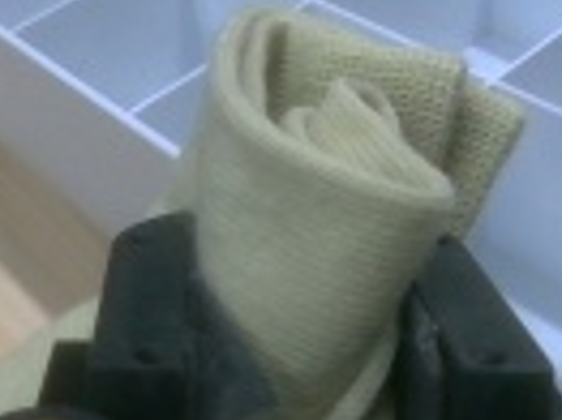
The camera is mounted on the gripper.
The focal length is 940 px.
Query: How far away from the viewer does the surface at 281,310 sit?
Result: 84 millimeters.
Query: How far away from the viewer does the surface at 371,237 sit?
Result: 82 millimeters.
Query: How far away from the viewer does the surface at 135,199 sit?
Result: 227 millimeters.
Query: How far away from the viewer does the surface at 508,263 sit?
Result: 259 millimeters.
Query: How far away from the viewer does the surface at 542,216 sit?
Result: 240 millimeters.
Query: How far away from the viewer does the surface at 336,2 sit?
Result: 274 millimeters.
